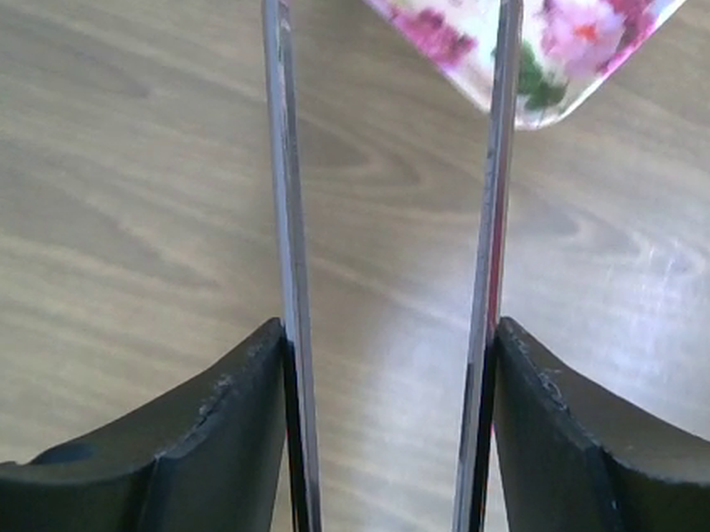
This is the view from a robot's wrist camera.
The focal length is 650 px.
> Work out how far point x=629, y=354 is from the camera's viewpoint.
277mm
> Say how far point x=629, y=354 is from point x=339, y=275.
133mm
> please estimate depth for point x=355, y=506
320mm
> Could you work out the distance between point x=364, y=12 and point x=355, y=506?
229mm
